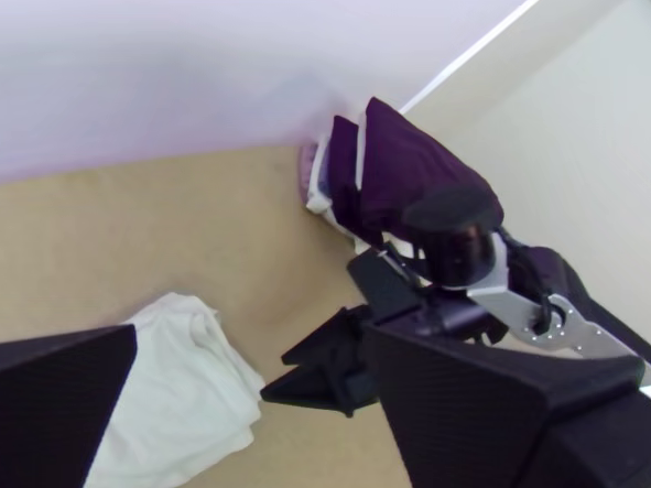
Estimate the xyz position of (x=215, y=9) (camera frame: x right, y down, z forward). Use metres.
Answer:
(-0.117, -0.279, 0.374)

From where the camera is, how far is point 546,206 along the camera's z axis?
1551mm

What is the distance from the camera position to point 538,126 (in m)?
1.510

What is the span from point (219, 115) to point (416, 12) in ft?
1.357

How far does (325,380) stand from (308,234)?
323 millimetres

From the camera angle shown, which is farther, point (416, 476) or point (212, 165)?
point (212, 165)

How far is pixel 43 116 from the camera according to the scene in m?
0.347

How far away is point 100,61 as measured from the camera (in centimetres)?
33.9

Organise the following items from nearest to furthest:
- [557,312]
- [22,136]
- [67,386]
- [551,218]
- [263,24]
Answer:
[67,386] → [557,312] → [22,136] → [263,24] → [551,218]

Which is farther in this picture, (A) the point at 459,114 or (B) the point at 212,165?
(A) the point at 459,114

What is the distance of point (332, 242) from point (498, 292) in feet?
1.144

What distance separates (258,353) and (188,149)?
0.393 metres

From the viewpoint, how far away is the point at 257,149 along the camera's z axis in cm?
58.0

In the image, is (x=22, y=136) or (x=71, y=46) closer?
(x=71, y=46)

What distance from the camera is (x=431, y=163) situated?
55.7 centimetres

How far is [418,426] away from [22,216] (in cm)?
40.5

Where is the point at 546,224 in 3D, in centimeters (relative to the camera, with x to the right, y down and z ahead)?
(104.7, -8.6, 156.1)

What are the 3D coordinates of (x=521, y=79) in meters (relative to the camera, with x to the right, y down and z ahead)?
(0.913, -0.707, 1.428)

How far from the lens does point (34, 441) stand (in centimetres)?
4.7

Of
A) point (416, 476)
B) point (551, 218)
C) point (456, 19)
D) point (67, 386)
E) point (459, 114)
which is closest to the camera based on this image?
point (67, 386)

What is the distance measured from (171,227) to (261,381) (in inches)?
8.16

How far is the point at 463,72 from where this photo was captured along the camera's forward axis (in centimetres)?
97.0

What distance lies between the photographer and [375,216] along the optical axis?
1.690ft
